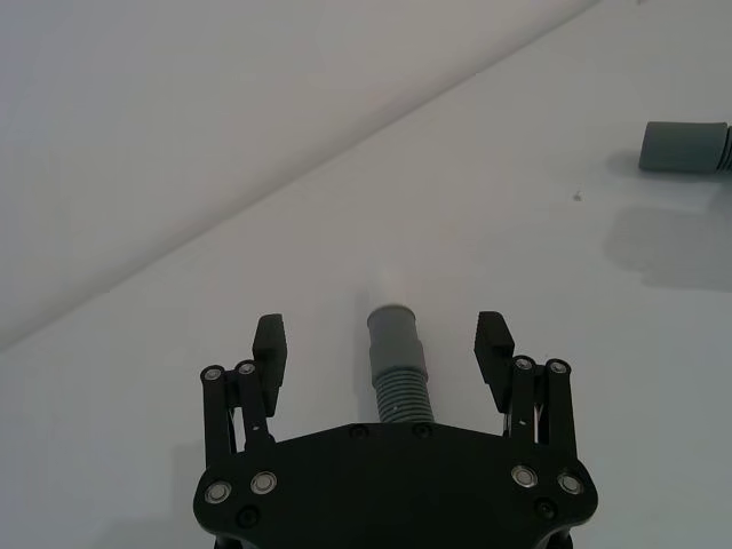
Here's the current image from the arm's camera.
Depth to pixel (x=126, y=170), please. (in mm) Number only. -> 290
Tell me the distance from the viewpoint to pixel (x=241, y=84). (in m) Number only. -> 0.315
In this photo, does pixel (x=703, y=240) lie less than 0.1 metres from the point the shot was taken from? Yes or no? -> no
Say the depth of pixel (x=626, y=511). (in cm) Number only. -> 18.0
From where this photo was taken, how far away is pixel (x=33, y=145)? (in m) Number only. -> 0.251
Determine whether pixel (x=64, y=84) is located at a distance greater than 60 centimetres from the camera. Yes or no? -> no
